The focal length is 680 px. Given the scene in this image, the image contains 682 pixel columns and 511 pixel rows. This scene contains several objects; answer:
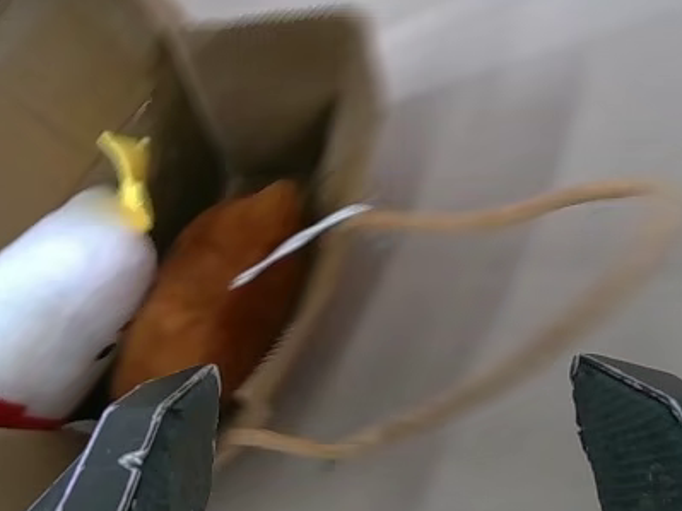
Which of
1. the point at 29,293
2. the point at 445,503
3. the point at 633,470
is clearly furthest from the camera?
the point at 29,293

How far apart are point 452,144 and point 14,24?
16.6 centimetres

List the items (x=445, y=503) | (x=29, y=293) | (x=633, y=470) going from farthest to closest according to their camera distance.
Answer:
1. (x=29, y=293)
2. (x=445, y=503)
3. (x=633, y=470)

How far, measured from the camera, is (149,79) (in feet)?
0.916

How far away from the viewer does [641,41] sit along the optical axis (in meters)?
0.213

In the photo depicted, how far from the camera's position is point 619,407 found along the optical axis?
8.6 cm

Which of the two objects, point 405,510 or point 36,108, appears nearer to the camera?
point 405,510

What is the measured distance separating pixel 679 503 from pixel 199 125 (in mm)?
262

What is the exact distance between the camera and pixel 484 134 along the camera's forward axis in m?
0.241

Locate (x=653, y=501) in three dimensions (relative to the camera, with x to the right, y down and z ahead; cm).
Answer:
(3.6, 2.8, 7.5)

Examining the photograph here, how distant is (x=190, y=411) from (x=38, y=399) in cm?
18.6

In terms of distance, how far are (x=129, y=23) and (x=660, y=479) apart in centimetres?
25.2

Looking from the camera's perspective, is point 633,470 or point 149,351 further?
point 149,351

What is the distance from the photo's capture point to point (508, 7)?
269mm

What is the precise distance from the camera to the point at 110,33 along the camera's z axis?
265 millimetres

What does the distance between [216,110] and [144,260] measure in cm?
7.8

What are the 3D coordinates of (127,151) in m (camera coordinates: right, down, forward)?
(-0.073, -0.036, 0.233)

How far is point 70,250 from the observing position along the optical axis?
0.783 feet

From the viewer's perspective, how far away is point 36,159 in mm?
266

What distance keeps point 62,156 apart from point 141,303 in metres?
0.071

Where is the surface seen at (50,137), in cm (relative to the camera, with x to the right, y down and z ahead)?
(-11.5, -4.6, 26.7)

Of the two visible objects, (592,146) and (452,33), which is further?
(452,33)

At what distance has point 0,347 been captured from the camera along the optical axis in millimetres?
232
